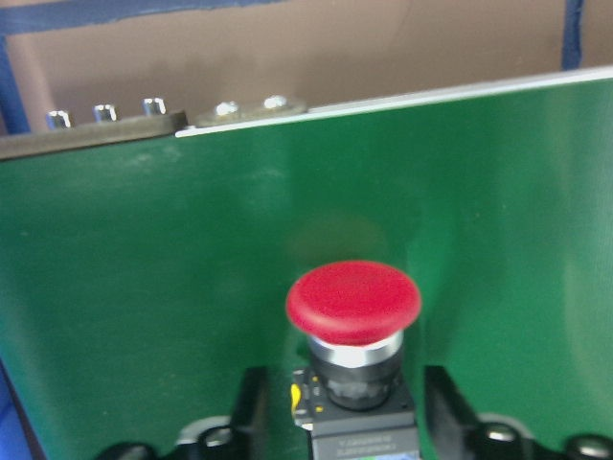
**Question:** How far away from the viewer does the surface at column 535, row 344 sit?
**Answer:** 0.161 m

**Question:** Is the surface at column 60, row 144 more distant from the camera than 0.25 m? (Y/N)
**Answer:** N

**Question:** depth of the surface at column 347, row 348
**Answer:** 0.129 m

**Question:** Could you estimate how far the surface at column 289, row 161 is from the camera?
**Answer:** 0.133 m

**Question:** What's the camera's distance to the surface at column 266, row 409?
**Answer:** 0.146 m

